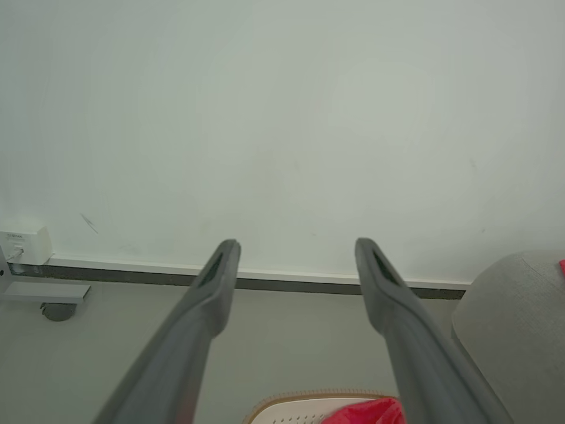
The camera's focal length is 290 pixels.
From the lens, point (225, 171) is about 0.651 m away.
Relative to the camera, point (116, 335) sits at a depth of 0.620 m.
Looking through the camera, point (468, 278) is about 0.853 m away.
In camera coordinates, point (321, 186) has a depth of 0.683 m.
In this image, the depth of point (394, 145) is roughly 0.649 m.
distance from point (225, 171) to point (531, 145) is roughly 0.735 m
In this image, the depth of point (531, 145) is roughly 0.666 m.
